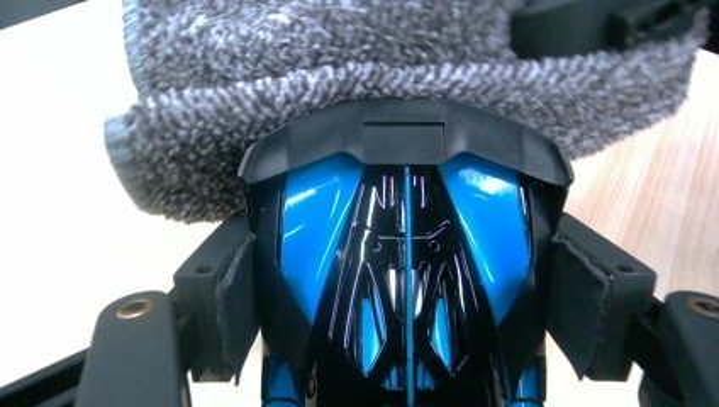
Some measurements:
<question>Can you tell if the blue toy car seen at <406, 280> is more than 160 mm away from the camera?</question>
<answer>nope</answer>
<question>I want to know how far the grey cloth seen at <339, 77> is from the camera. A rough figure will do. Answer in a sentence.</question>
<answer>The grey cloth seen at <339, 77> sits about 76 mm away.</answer>
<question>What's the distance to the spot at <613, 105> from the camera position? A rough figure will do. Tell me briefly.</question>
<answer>Somewhere near 97 mm.</answer>
